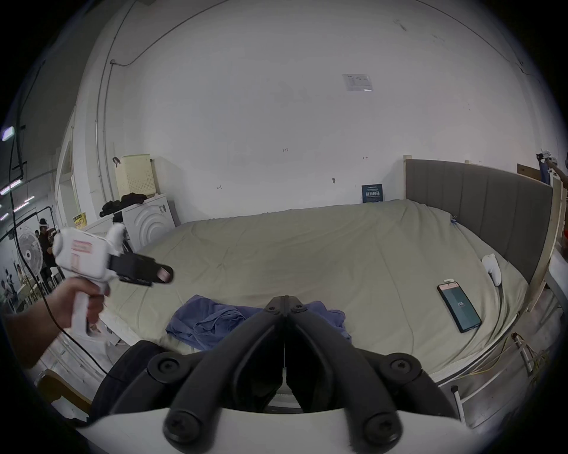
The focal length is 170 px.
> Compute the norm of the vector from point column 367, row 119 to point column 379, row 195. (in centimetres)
~61.9cm
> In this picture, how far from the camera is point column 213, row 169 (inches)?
~54.1in
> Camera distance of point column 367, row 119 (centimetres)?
~101.5cm
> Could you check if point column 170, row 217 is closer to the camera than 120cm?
nope
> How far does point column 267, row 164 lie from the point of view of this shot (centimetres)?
~128.7cm
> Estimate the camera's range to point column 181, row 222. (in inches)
~65.2in
